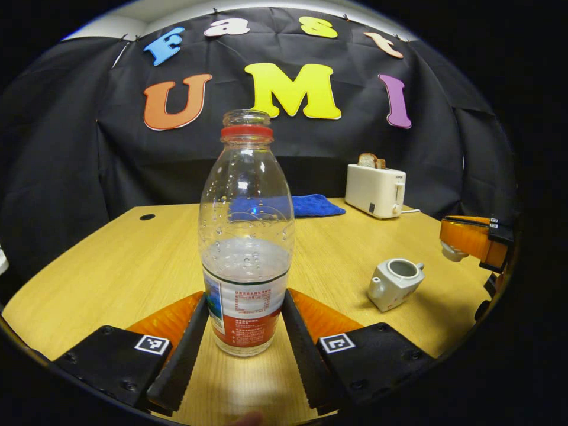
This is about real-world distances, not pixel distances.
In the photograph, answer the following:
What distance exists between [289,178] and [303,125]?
222mm

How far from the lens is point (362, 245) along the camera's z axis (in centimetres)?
36.3

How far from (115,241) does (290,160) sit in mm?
594

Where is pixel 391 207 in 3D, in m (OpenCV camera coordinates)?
(0.315, -0.019, 0.479)

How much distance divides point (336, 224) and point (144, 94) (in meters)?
0.922

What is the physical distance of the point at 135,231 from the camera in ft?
1.255

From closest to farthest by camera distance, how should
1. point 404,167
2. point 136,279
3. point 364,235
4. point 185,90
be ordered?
1. point 136,279
2. point 364,235
3. point 185,90
4. point 404,167

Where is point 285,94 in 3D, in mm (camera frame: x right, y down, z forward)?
(29, -469, 540)

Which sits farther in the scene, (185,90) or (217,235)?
(185,90)

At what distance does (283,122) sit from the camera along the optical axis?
1.873 ft

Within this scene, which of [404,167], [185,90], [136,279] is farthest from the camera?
[404,167]

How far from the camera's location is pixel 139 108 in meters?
0.477

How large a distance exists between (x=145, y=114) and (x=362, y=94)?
865 mm

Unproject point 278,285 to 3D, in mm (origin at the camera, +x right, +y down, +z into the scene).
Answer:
(-2, 51, 109)

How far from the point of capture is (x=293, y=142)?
594 mm

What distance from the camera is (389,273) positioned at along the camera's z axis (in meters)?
0.192

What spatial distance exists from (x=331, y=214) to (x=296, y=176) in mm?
204

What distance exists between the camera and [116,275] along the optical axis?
0.209 m

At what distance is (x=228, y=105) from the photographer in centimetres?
53.9

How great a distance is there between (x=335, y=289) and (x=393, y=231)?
11.46 inches

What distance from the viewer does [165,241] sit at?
35.4 centimetres

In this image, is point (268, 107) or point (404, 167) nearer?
point (268, 107)
